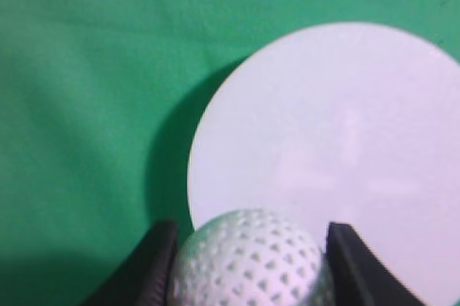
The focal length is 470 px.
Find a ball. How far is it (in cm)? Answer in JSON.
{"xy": [252, 304], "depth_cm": 9.0}
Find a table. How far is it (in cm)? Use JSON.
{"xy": [47, 96], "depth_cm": 20.3}
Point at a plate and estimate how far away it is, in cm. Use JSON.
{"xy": [360, 143], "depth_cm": 17.6}
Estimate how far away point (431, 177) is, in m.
0.174
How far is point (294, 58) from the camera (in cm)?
17.6
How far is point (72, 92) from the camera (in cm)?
20.1
